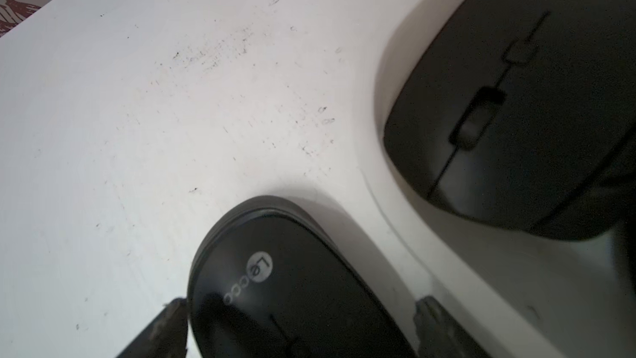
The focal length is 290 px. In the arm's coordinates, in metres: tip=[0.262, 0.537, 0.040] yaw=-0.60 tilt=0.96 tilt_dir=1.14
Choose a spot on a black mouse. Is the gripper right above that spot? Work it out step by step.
Black mouse: at (294, 317)
Where the gripper would land: (303, 312)
Offset right in the image ≈ -0.002 m
Offset up in the image ≈ -0.001 m
Image right, in the arm's axes = (cos(yaw), sin(yaw)) = (cos(-0.60), sin(-0.60)) = (0.825, -0.565)
Image up, in the arm's axes = (-sin(yaw), cos(yaw)) = (0.565, 0.825)
Move = offset right * image right + offset up * image up = -0.002 * (0.825, -0.565) + (-0.001) * (0.565, 0.825) = (-0.002, 0.000) m
Goal = tip + move = (0.262, 0.537) + (-0.002, 0.000) = (0.260, 0.537) m
Length of the move = sqrt((-0.002)^2 + 0.000^2) = 0.002 m
Lined up (within 0.02 m)? 0.002 < 0.02, so yes
